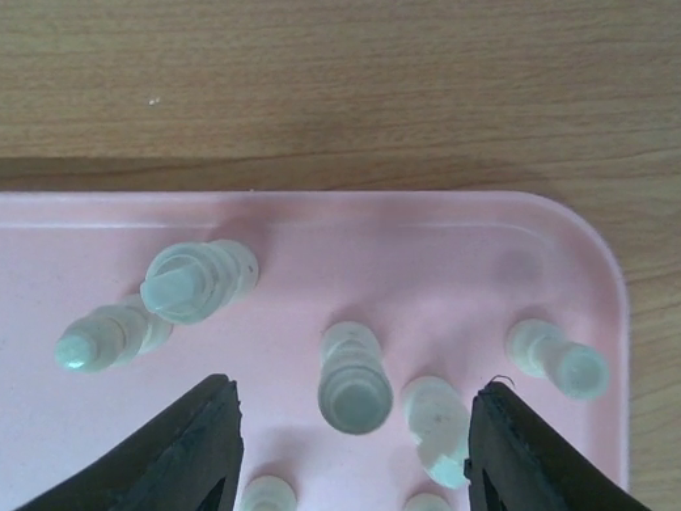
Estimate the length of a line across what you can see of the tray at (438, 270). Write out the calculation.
Real size ≈ 8.3 cm
Opposite edges: (282, 193), (282, 476)
Size in the image = 476 - 193 = 283 px
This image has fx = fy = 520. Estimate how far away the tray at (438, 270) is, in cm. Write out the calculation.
Depth = focal length * real size / size in the image = 520 * 8.3 / 283 = 15.3 cm
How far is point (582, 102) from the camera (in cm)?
15.7
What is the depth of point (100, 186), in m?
0.151
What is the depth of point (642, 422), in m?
0.158
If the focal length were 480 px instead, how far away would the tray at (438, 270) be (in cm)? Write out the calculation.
Depth = focal length * real size / size in the image = 480 * 8.3 / 283 = 14.1 cm
